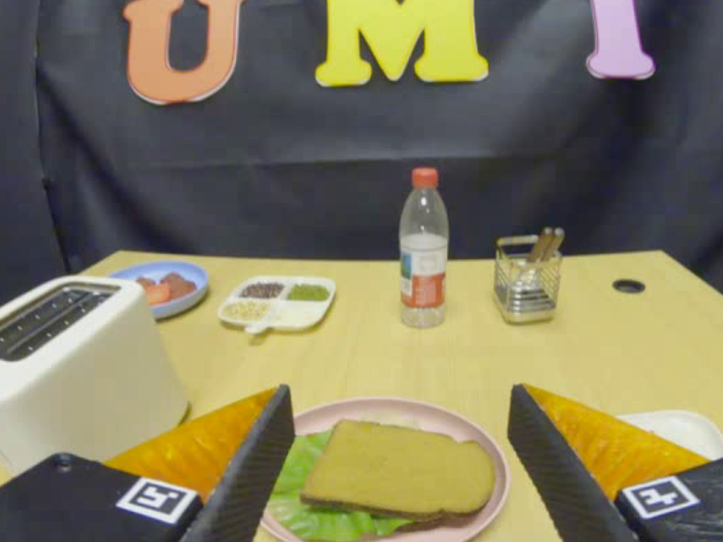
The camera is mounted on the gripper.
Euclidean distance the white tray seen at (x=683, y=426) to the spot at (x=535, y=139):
0.72 m
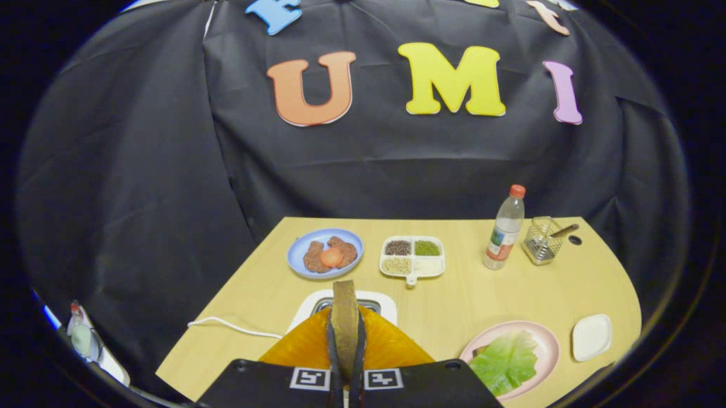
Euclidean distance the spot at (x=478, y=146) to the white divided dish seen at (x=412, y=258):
0.51 m
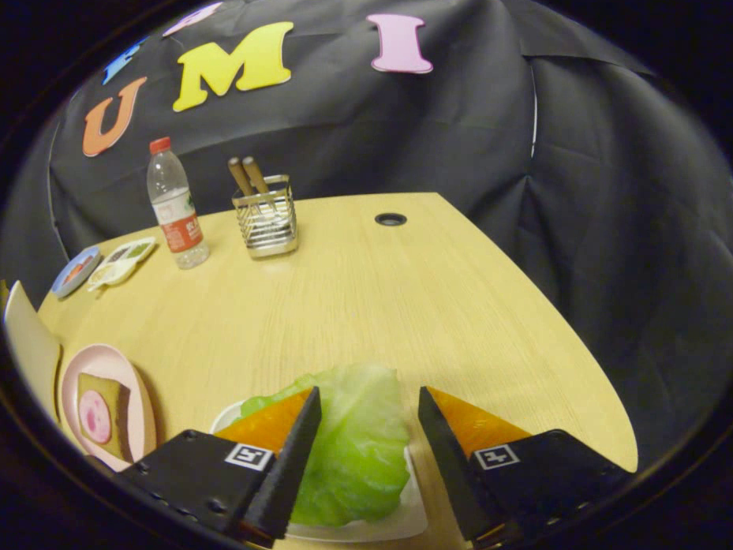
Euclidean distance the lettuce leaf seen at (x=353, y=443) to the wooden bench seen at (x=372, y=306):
0.17 m
